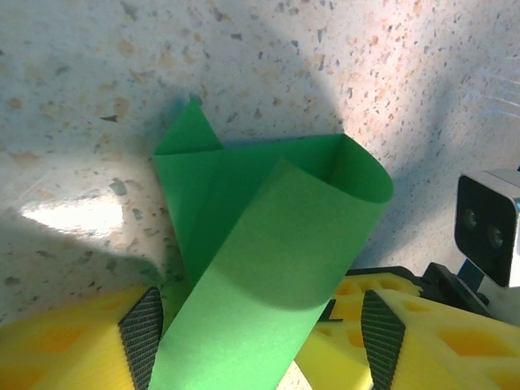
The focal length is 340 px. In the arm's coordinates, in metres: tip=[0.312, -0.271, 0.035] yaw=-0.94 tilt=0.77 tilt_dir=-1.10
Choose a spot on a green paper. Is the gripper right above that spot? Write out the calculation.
Green paper: pixel (272, 218)
Where the gripper would land: (261, 304)
Error right in the picture ~ 0.005 m
Error up in the picture ~ 0.027 m
Picture right, in the arm's axes = (cos(yaw), sin(yaw)) = (cos(-0.94), sin(-0.94)) = (0.590, -0.808)
Picture up, in the arm's axes = (-sin(yaw), cos(yaw)) = (0.808, 0.590)
Move = error right * picture right + error up * picture up = 0.005 * (0.590, -0.808) + 0.027 * (0.808, 0.590) = (0.025, 0.012) m
New position = tip + move = (0.312, -0.271) + (0.025, 0.012) = (0.337, -0.259) m
Distance to move = sqrt(0.025**2 + 0.012**2) = 0.028 m
Lined up (within 0.02 m)? 0.028 >= 0.02, so no
